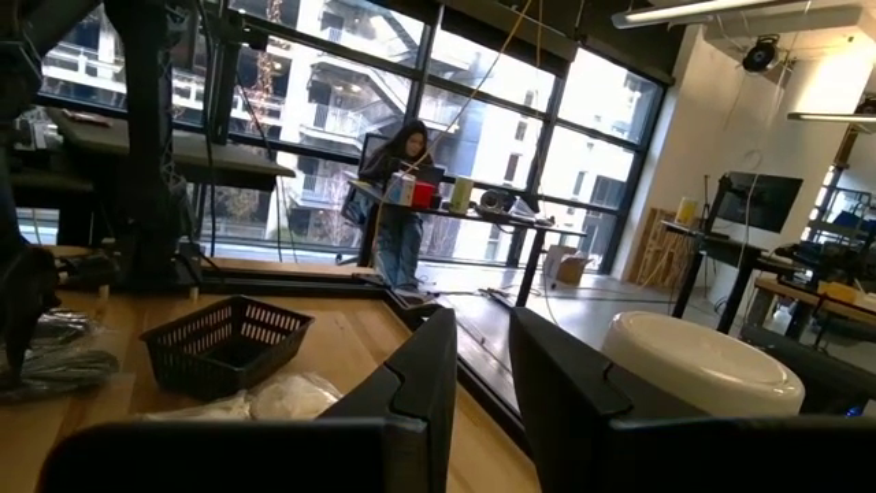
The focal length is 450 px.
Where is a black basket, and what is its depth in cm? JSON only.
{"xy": [221, 348], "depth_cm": 52.6}
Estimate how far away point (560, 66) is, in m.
4.067
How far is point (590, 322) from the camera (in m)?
3.664
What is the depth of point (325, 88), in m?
3.322
